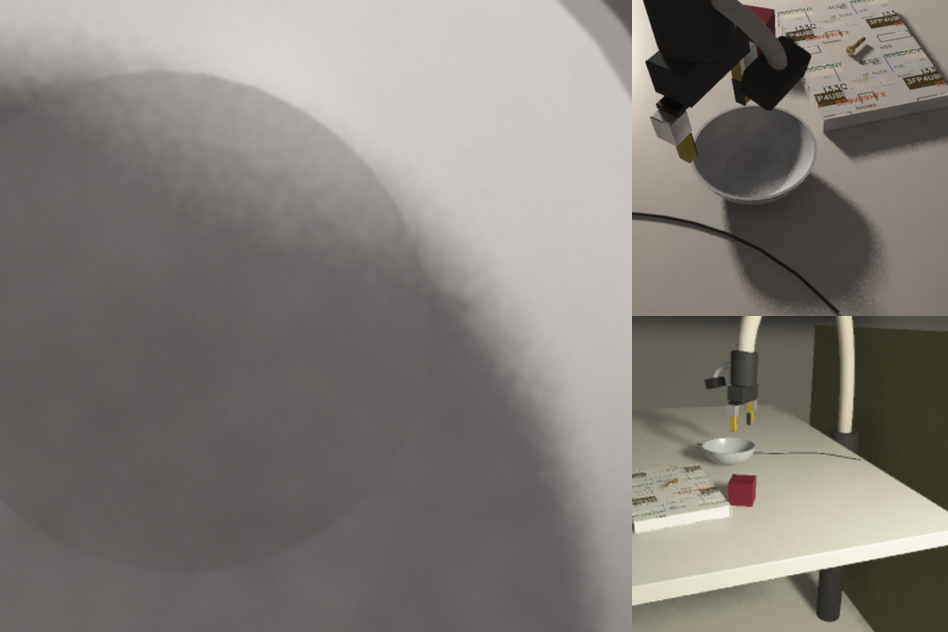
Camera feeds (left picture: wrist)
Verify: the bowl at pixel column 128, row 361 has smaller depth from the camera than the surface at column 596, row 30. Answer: No.
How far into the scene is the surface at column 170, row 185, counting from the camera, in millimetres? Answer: 171
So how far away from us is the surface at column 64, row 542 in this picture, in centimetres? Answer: 18.3
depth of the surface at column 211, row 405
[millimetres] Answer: 178
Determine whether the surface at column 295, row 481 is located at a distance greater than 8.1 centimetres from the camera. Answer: Yes.
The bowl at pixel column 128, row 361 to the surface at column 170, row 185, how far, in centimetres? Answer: 2.5
